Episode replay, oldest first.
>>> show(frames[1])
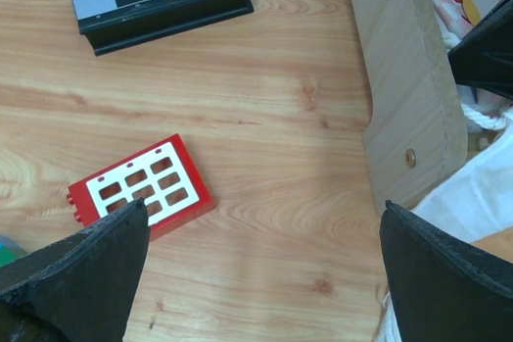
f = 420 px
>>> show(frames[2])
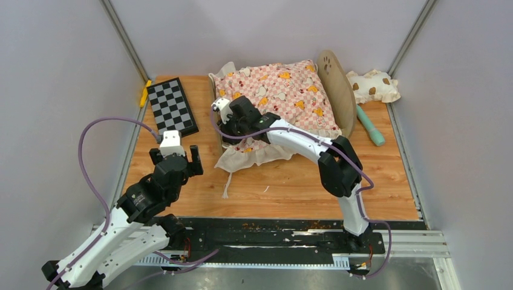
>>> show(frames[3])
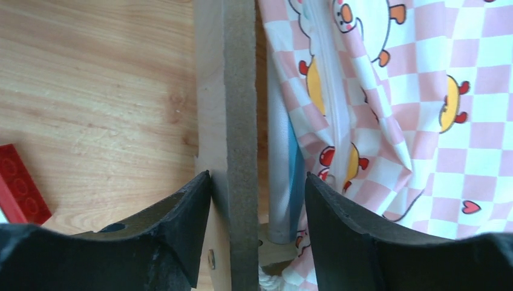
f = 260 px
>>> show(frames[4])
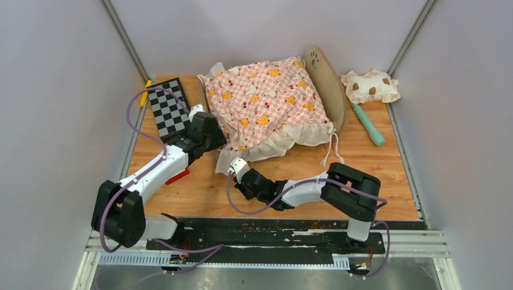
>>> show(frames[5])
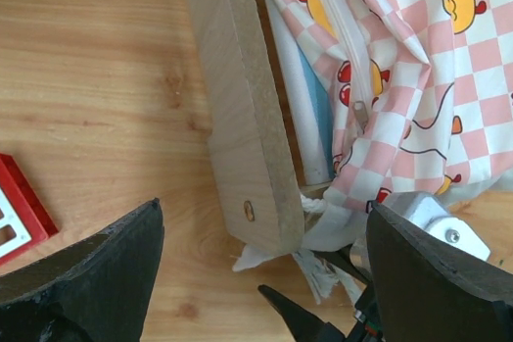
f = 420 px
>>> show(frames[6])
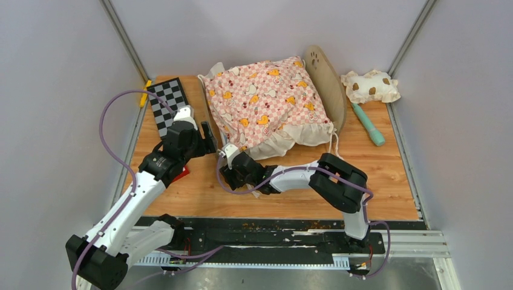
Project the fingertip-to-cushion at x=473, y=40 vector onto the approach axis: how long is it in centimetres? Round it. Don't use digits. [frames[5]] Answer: Thirteen centimetres
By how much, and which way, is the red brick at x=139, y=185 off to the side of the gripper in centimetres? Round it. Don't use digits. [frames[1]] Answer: Left ten centimetres
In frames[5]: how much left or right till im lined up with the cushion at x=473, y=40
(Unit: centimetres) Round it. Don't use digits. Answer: Right twelve centimetres
